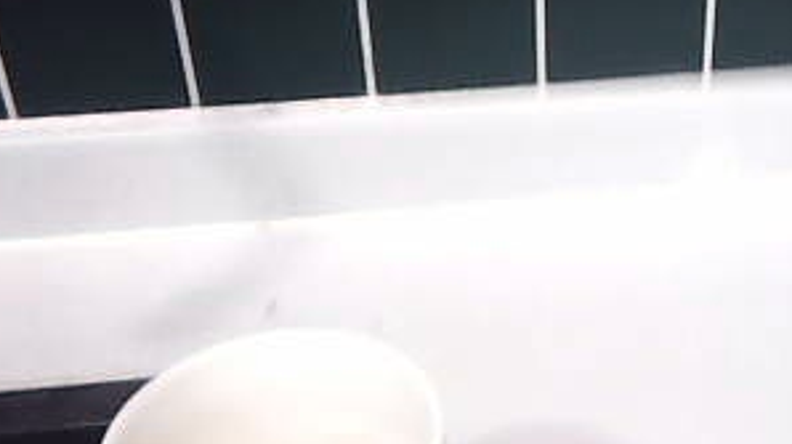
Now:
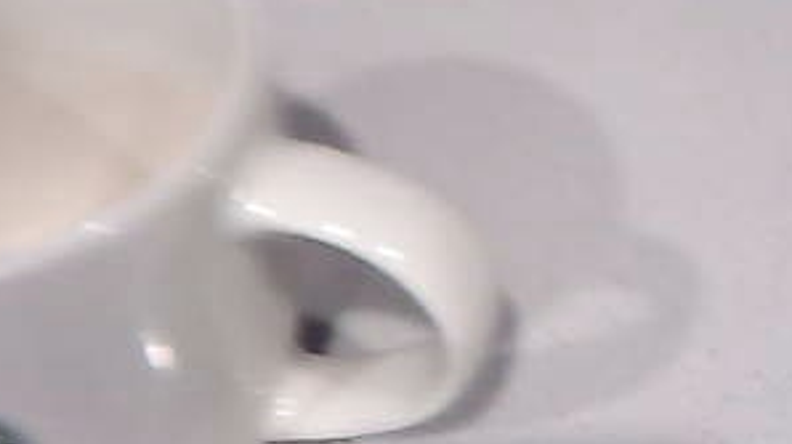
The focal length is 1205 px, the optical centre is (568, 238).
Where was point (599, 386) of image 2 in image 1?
out of view
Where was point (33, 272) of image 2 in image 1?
out of view
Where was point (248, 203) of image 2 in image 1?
out of view
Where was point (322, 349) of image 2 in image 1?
out of view
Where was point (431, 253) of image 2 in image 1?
out of view
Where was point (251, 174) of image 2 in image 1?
out of view
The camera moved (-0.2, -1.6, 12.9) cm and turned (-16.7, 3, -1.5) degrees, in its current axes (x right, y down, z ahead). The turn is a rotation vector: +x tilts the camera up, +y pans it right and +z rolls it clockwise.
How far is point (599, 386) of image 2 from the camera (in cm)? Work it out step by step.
Match in image 1: out of view, so can't triangulate
Estimated depth ~ 25.4 cm
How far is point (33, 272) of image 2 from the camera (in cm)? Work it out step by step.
Match in image 1: out of view, so can't triangulate
Estimated depth ~ 16.2 cm
